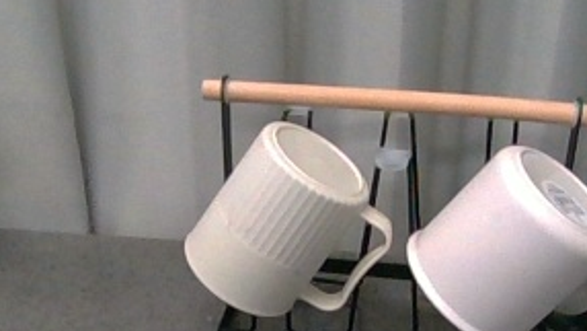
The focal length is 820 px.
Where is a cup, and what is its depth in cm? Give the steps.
Location: (290, 200)
Endpoints: (238, 309), (347, 159)
Span in pixels = √((347 − 238)² + (309 − 159)²) = 185 px
Real span ≈ 11.5 cm
Depth = focal length × real span ÷ span in pixels = 820 × 11.5 ÷ 185 = 51.0 cm
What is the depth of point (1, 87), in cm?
64.3
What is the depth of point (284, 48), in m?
0.628
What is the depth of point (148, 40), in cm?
61.5
